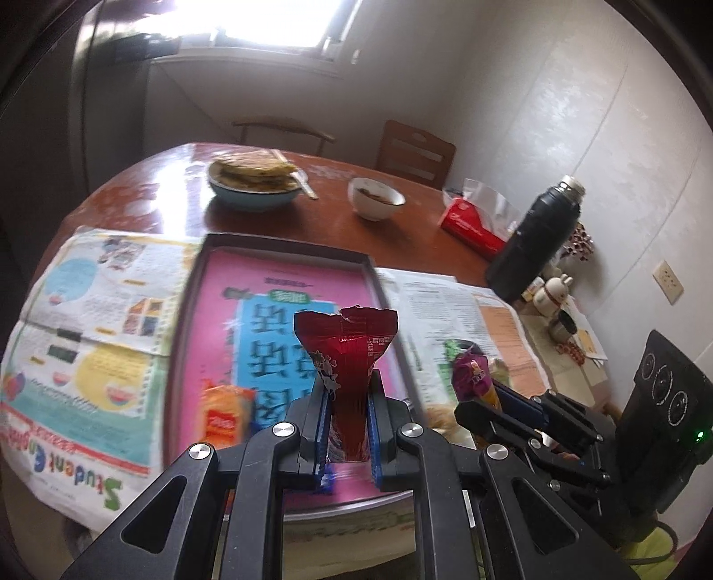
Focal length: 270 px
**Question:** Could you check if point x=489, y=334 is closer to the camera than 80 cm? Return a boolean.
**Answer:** true

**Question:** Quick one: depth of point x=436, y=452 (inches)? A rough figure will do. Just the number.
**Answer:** 3

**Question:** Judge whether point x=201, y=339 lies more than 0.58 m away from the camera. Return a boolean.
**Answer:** false

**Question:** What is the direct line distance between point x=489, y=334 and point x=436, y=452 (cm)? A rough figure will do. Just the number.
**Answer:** 41

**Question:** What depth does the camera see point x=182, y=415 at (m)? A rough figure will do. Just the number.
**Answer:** 0.19

